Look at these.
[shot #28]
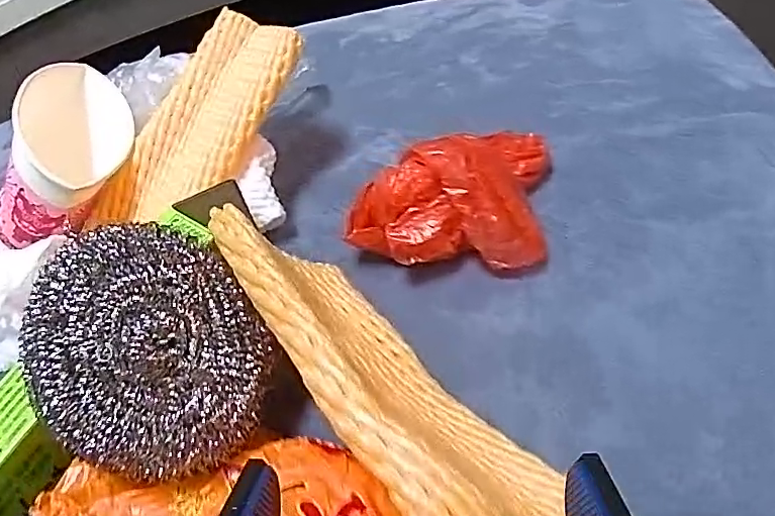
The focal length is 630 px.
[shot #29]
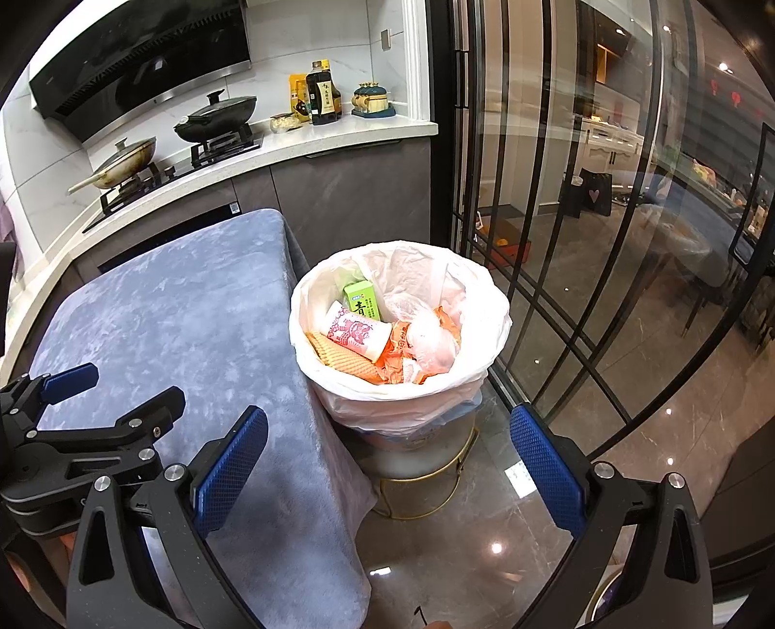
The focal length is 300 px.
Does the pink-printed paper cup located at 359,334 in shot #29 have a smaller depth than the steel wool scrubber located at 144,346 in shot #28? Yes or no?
No
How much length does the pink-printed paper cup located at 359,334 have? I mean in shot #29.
8.6 centimeters
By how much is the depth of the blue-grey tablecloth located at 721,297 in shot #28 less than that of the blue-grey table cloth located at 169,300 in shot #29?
16.5 centimeters
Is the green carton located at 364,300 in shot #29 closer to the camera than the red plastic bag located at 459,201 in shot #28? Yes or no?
No
